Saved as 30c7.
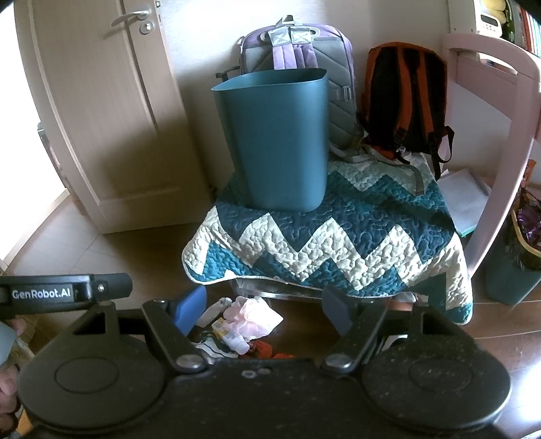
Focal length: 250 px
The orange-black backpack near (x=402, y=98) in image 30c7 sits 0.59 m from the camera.
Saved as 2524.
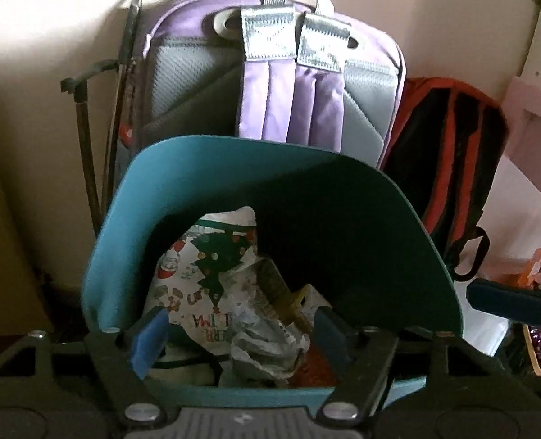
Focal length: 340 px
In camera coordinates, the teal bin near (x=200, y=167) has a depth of 0.30 m.
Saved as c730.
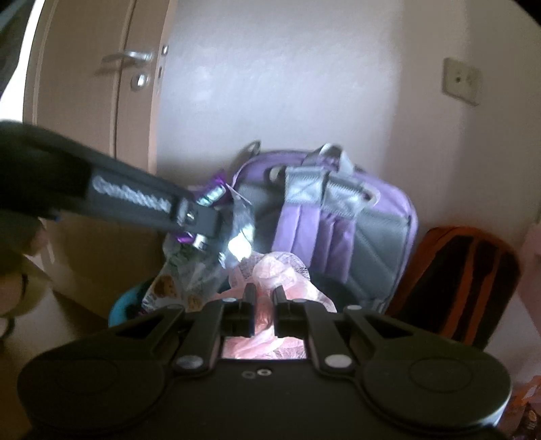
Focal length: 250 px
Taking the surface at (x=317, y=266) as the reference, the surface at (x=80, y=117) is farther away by 0.22 m.
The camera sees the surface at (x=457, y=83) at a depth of 0.33 m.
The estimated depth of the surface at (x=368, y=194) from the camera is 0.31 m.
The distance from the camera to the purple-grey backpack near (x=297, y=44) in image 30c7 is 0.51 m.
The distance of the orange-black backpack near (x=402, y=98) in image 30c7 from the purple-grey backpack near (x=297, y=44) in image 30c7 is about 0.35 m.
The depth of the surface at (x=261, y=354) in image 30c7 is 0.68 m.
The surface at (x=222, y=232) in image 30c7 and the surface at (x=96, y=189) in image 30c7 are 0.95 m apart.
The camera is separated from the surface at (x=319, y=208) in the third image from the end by 0.57 m.
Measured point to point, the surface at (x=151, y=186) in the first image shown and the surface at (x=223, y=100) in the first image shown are 0.81 m apart.
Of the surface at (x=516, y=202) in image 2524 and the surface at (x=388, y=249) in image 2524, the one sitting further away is the surface at (x=516, y=202) in image 2524.
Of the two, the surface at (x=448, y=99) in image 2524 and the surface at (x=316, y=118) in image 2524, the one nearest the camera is the surface at (x=316, y=118) in image 2524.
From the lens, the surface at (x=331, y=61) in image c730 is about 0.43 m away.
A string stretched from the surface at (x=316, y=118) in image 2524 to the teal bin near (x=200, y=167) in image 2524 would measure 0.13 m.
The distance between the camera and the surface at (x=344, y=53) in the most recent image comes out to 0.41 m.
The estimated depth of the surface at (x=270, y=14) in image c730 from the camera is 0.43 m.
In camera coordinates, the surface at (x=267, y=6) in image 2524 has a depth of 0.26 m.
